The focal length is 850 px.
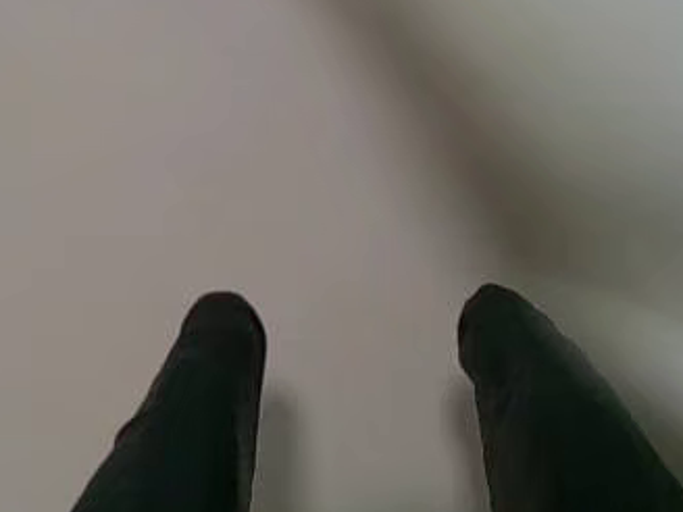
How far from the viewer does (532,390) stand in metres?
0.083

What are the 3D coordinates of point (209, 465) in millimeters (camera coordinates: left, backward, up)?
(11, -71, -17)

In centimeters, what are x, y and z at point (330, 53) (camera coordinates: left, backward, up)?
(0.3, -20.2, 4.9)

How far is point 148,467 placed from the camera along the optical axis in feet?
0.231

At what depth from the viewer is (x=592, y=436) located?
0.076 meters

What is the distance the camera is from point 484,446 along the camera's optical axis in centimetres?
9.2

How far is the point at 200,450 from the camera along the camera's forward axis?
0.072m

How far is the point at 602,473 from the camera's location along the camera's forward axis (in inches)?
2.85

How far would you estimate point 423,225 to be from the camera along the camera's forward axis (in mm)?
171

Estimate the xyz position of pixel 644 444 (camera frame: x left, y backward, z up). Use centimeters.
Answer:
(-2.6, -7.6, -1.6)

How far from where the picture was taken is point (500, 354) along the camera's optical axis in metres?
0.092

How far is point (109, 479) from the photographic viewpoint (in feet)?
0.233
